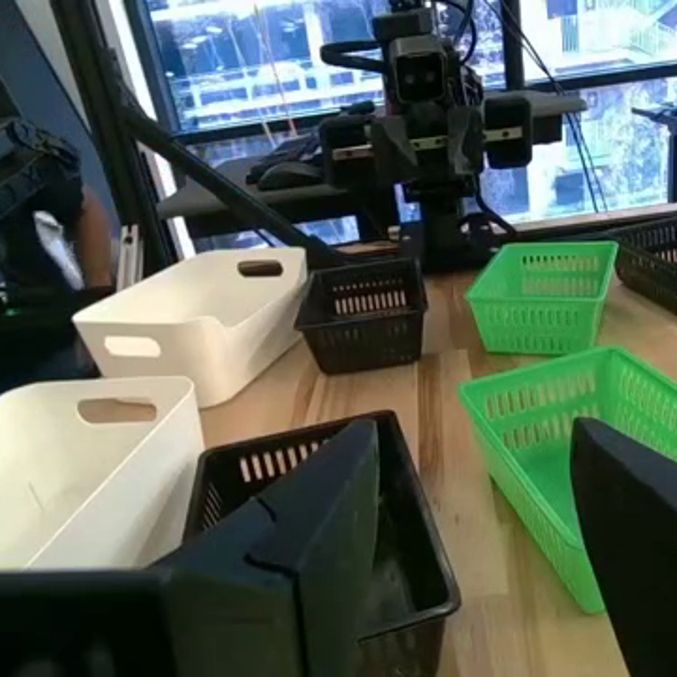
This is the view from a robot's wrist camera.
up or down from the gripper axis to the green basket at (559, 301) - Down
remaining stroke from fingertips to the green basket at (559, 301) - 37.2 cm
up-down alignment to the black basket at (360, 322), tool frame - Down by 10.7 cm
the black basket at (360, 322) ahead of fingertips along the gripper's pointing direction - 38.1 cm
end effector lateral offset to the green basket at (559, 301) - Right by 9.8 cm
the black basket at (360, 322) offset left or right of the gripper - Left by 6.2 cm
